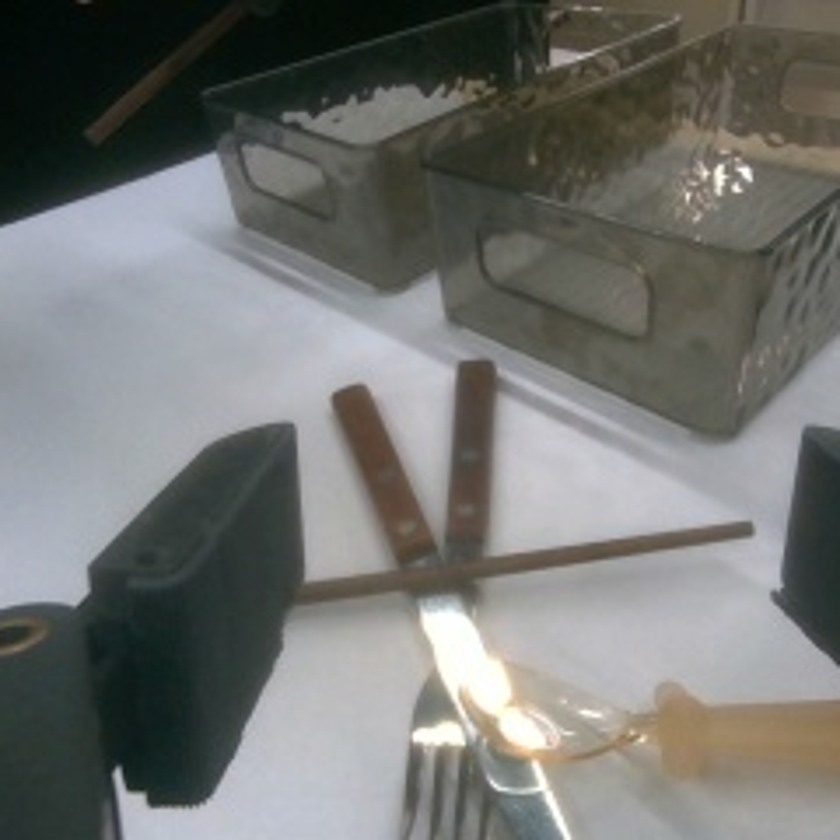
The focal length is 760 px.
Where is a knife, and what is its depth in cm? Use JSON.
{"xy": [516, 775], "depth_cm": 19.0}
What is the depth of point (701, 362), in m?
0.26
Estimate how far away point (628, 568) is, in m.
0.24
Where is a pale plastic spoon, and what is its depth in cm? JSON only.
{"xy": [544, 722], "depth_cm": 20.0}
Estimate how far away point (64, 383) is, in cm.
34.8
